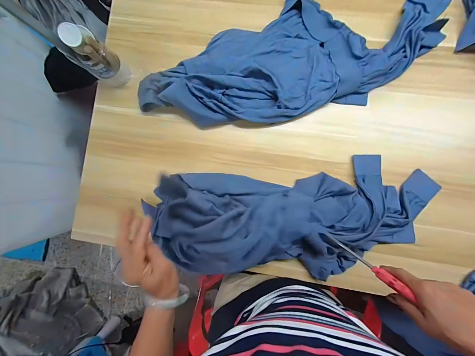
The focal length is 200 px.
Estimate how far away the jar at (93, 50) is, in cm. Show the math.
Edge pixels: (63, 22), (125, 84)
Actual size ≈ 23.3 cm
Size in the image = sqrt((125 - 63)^2 + (84 - 22)^2) = 88 px
Depth = focal length * actual size / size in the image = 200 * 23.3 / 88 = 53.0 cm
